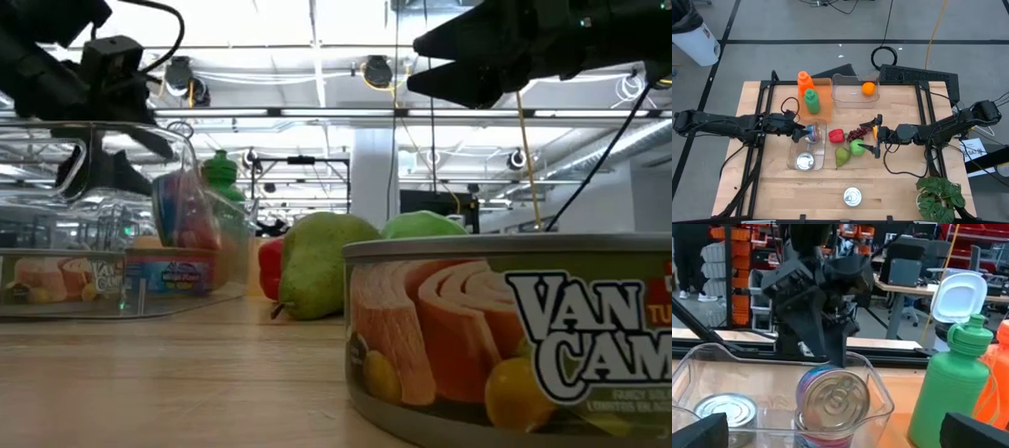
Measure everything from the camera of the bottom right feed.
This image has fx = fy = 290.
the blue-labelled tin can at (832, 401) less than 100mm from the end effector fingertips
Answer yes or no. No.
